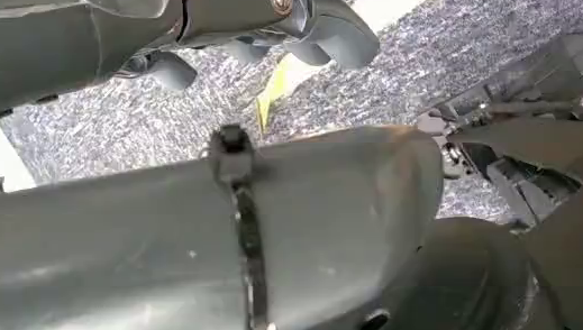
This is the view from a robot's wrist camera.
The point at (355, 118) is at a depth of 67.6 cm.
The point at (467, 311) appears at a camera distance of 11.0 cm.
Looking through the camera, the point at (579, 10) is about 52.8 cm away.
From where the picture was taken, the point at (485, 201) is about 64.5 cm away.
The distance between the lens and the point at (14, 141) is 102.0 cm.
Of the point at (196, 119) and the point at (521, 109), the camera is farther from the point at (196, 119).
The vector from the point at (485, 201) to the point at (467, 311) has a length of 57.6 cm.
